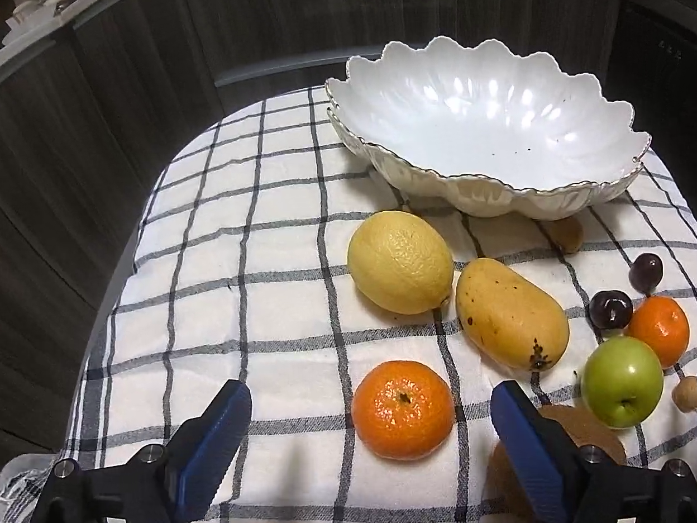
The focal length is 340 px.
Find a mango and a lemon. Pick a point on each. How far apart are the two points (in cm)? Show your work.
Mango: at (509, 316), depth ≈ 16.2 cm
Lemon: at (400, 263), depth ≈ 17.4 cm
Difference in the image plane ≈ 6.0 cm
Depth difference = 17.4 − 16.2 = 1.2 cm
Straight-line distance = √(difference in the image plane² + depth difference²) = √(6.0² + 1.2²) = 6.1 cm
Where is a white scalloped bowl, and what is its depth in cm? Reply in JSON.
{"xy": [490, 129], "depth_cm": 30.4}
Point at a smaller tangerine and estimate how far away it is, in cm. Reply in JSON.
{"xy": [403, 407], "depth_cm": 14.0}
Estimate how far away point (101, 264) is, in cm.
74.7
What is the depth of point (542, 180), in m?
0.257
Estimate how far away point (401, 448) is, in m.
0.138
